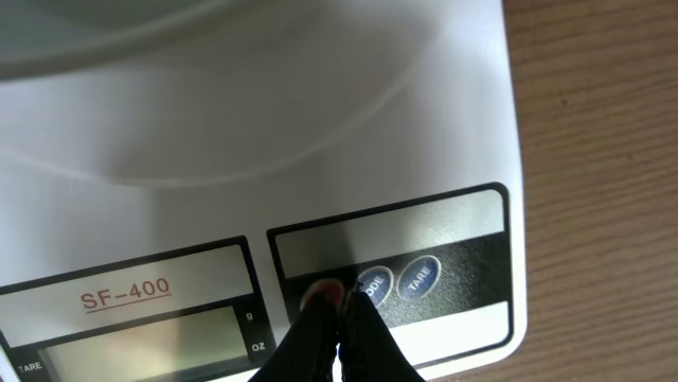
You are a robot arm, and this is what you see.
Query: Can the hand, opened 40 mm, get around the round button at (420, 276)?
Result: yes
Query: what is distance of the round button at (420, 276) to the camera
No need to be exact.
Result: approx. 101 mm
